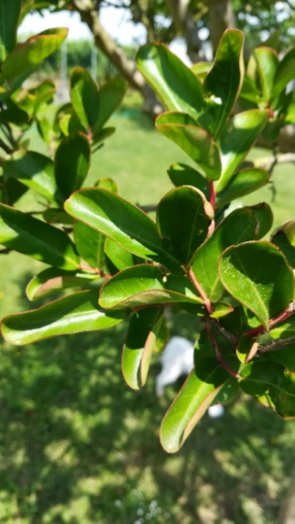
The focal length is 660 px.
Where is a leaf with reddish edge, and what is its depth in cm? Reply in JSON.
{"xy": [146, 288], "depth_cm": 33.2}
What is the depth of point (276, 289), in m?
0.302
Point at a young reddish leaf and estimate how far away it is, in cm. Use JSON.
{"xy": [191, 403], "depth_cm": 33.7}
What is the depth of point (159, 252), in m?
0.337
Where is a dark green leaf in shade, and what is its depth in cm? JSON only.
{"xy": [118, 222], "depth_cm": 33.2}
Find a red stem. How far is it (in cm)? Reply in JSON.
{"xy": [200, 291], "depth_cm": 34.0}
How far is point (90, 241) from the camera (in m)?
0.369
